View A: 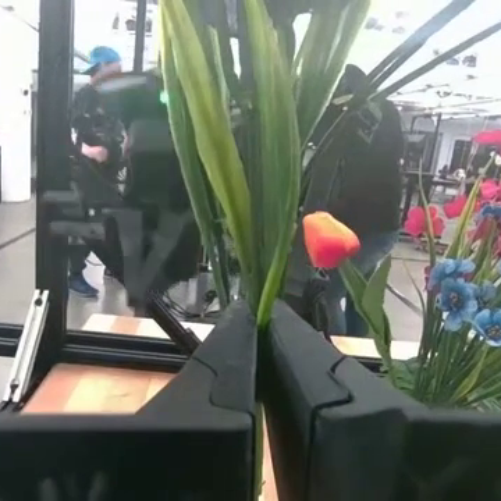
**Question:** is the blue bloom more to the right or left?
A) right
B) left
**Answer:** A

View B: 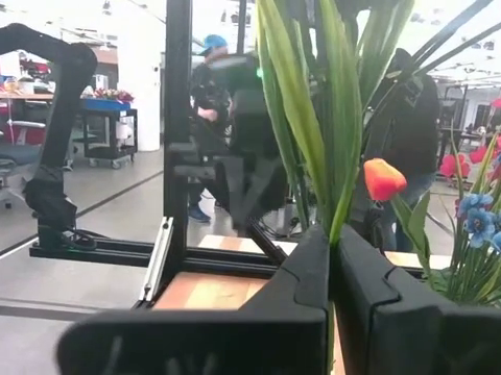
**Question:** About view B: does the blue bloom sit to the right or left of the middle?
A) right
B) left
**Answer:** A

